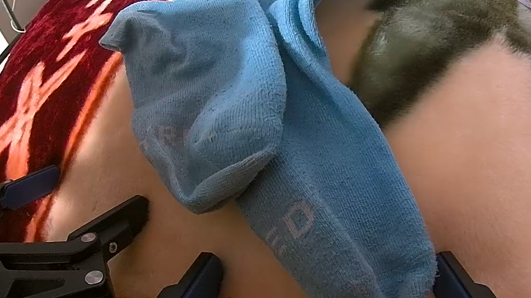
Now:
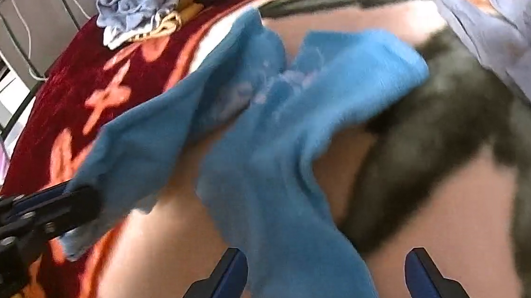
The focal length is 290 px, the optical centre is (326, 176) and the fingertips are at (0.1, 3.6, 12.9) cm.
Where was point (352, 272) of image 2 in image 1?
[363, 135]
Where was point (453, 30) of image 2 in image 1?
out of view
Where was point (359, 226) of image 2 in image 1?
[367, 93]
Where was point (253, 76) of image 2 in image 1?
out of view
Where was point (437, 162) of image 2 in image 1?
[450, 40]
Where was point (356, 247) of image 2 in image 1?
[367, 108]
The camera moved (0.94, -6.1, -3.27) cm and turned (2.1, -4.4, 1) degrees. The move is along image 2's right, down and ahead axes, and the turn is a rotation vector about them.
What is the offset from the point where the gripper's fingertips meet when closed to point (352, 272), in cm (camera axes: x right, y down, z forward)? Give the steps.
Match in image 1: (363, 135)
Lens distortion: small
Corrected for the turn = (363, 135) rotated by (-2.1, 4.4, -1) degrees = (385, 145)
Parallax in y = 145 - 272 = -127 px
Pixels from centre = 145 - 176 = -31 px
Depth = (focal length * move down - pixels from centre * move ahead) / parallax = (290 * (-6.1) - (-31) * (-3.27)) / (-127) = (-1769 - 101.37) / (-127) = -1870.37 / (-127) = 14.7 cm
Right of the camera ≈ 1.4 cm
Down from the camera ≈ 5.1 cm
Offset = (right, down, depth) - fingertips = (1.4, 5.1, 14.7) - (0.1, 3.6, 12.9) = (1.3, 1.5, 1.8) cm
Between the fingers? no
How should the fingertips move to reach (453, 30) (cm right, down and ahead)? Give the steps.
Match in image 1: out of view, so can't triangulate
Estimated depth ≈ 19.9 cm
Right of the camera ≈ 10.4 cm
Down from the camera ≈ -11.9 cm
Offset = (right, down, depth) - fingertips = (10.4, -11.9, 19.9) - (0.1, 3.6, 12.9) = (10.3, -15.5, 7.0) cm
Between the fingers? no
